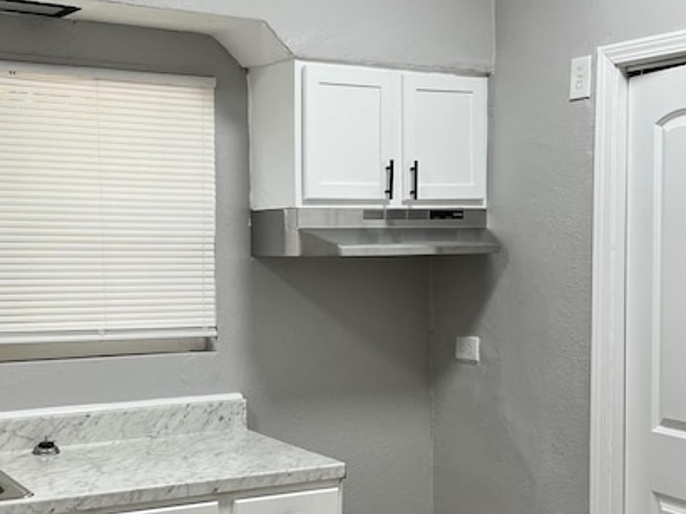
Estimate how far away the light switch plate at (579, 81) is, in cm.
331.8
